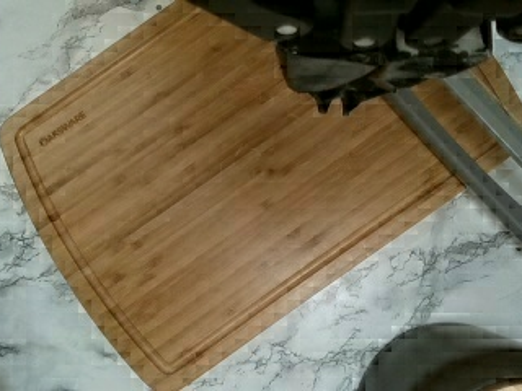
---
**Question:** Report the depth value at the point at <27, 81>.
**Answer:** 476 mm.

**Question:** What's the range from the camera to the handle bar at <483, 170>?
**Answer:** 423 mm.

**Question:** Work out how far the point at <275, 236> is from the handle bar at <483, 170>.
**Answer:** 182 mm.

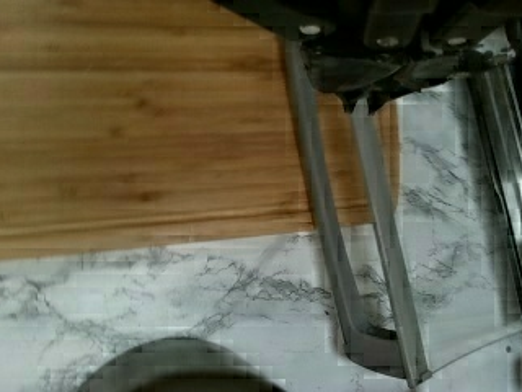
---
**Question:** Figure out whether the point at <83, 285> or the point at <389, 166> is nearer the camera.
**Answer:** The point at <83, 285>.

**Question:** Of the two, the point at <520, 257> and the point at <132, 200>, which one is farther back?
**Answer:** The point at <520, 257>.

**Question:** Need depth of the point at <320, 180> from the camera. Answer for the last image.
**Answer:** 400 mm.

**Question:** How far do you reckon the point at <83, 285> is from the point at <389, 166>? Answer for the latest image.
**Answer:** 263 mm.

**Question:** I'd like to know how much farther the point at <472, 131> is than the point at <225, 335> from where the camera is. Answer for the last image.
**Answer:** 91 mm.

